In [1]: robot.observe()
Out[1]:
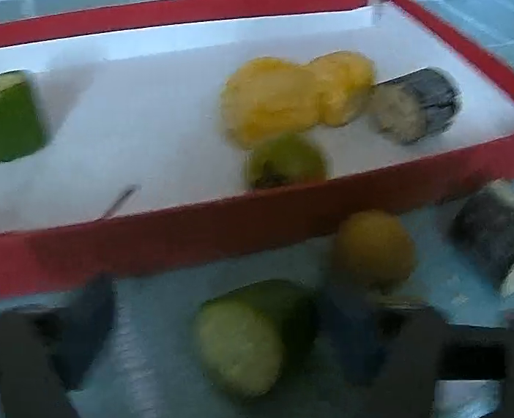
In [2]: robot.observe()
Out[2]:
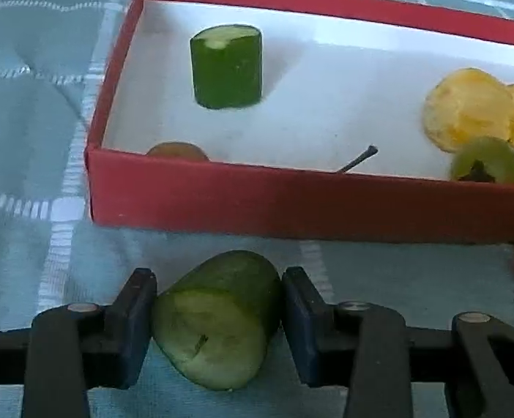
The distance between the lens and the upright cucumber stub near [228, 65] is 9.6in.
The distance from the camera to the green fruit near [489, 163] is 8.1in.
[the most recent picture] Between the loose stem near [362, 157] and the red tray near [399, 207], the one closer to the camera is the red tray.
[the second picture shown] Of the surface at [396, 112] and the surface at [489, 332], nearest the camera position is the surface at [489, 332].
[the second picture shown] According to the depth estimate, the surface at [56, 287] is 6.6in from the camera.
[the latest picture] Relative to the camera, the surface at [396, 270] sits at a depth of 7.8in.
